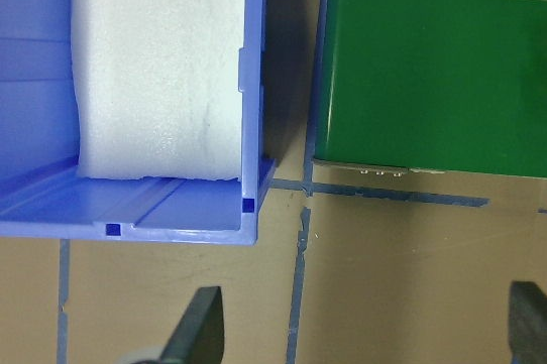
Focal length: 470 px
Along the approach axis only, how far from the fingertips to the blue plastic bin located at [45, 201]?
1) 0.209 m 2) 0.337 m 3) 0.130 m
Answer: 1
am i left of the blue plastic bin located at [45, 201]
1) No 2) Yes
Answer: 1
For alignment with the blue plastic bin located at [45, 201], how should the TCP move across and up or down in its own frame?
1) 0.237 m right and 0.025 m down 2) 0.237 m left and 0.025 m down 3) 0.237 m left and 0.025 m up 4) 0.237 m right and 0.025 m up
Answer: 2
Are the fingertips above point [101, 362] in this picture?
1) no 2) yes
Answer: 2
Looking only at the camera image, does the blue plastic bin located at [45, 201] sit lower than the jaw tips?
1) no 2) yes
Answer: 1
